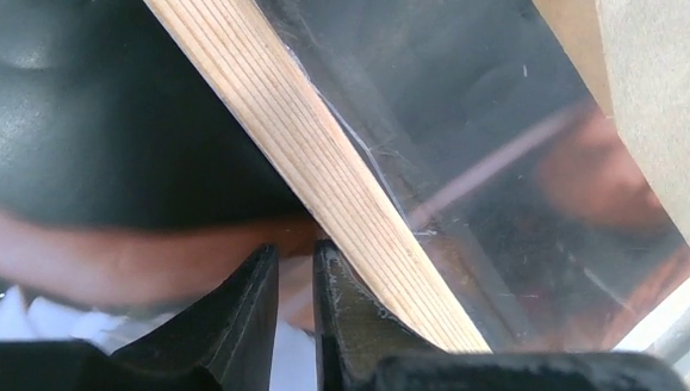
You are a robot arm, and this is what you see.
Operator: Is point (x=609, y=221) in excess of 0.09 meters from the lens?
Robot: yep
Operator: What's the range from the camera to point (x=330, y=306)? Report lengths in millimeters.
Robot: Around 95 millimeters.
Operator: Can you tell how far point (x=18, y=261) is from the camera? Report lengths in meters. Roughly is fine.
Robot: Maybe 0.13 meters.
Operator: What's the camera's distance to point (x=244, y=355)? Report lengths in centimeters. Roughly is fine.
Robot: About 8 centimeters.
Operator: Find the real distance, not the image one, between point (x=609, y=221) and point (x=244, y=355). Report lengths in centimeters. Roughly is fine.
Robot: That's roughly 16 centimeters.
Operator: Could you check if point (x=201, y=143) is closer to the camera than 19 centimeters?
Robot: yep
